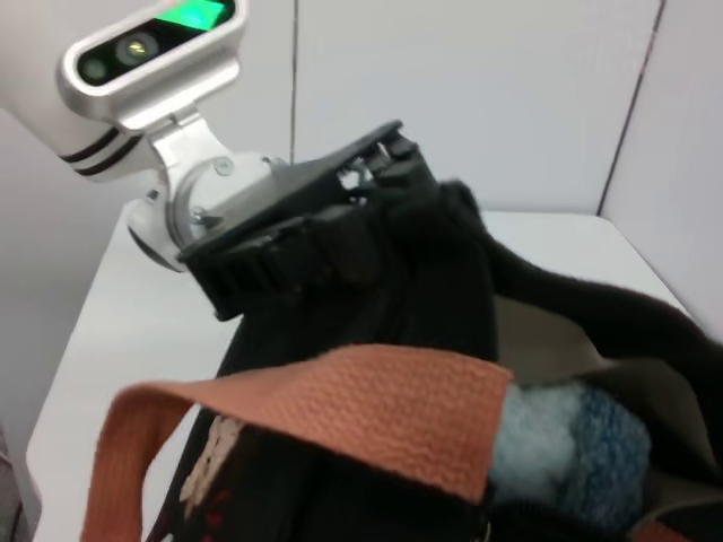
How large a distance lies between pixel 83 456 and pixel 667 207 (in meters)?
0.620

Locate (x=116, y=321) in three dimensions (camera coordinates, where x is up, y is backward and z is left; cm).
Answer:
(-4.2, -59.8, 21.9)

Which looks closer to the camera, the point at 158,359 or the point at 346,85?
the point at 158,359

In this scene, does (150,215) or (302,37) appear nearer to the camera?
(150,215)

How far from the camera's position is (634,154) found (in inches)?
31.89

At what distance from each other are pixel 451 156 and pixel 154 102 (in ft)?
1.773

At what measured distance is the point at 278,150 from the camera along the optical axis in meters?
0.783

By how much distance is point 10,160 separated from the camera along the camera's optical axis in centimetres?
75.9

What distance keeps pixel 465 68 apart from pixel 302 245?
1.973ft

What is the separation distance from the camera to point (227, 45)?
1.051 feet

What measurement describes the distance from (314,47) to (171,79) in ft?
1.443

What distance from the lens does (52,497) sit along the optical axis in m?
0.444

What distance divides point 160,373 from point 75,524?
14.4 centimetres

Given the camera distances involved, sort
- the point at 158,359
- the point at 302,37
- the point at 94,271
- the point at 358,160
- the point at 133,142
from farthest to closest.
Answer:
the point at 94,271 > the point at 302,37 > the point at 158,359 > the point at 133,142 > the point at 358,160

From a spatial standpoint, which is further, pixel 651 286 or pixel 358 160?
pixel 651 286

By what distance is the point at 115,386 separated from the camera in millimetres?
534

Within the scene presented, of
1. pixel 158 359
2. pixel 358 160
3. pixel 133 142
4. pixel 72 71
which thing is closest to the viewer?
pixel 358 160

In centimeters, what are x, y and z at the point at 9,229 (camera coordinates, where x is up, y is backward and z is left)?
(5.0, -80.5, 41.9)

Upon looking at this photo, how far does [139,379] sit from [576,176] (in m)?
0.569

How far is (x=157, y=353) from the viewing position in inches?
22.32

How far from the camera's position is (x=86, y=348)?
0.568m

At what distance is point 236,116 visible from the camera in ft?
2.480

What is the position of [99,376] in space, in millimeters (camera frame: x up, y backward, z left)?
(-81, -539, 210)
